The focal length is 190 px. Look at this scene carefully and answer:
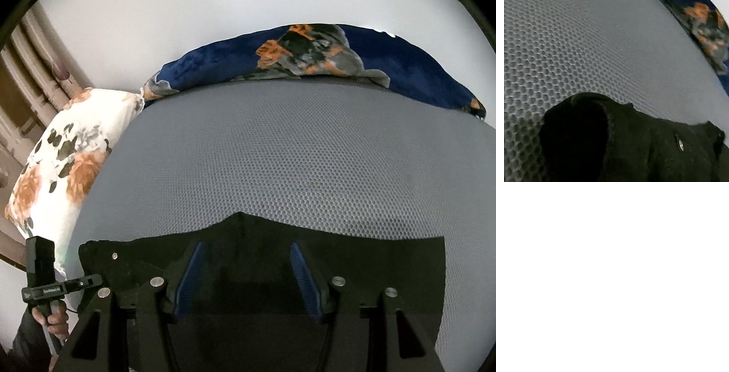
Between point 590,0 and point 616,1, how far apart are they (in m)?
0.06

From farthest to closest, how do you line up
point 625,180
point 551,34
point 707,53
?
point 707,53 > point 551,34 > point 625,180

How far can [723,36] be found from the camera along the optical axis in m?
0.53

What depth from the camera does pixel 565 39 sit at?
0.462 feet

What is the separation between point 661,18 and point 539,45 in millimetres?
313

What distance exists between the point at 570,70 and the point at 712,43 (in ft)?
1.76

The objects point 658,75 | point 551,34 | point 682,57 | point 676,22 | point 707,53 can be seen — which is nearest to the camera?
point 551,34

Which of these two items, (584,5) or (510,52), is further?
(584,5)

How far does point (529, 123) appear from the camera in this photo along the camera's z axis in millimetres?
93

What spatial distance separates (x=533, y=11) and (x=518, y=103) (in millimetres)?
77

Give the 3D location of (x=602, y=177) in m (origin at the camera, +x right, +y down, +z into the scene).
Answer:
(-0.006, 0.035, 0.073)

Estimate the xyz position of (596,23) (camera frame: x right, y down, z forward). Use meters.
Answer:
(-0.018, -0.067, 0.181)

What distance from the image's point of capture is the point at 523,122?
0.298ft

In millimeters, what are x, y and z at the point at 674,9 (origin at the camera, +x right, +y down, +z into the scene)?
(149, -232, 484)

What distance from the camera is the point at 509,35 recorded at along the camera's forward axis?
10.6cm

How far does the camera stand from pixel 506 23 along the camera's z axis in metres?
0.11

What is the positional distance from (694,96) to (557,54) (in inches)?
9.96

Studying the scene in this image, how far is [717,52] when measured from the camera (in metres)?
0.56

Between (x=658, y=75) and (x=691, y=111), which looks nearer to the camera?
(x=658, y=75)

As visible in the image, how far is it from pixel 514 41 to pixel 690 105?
244 millimetres

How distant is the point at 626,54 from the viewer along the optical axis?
0.20 metres

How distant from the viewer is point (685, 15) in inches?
19.34
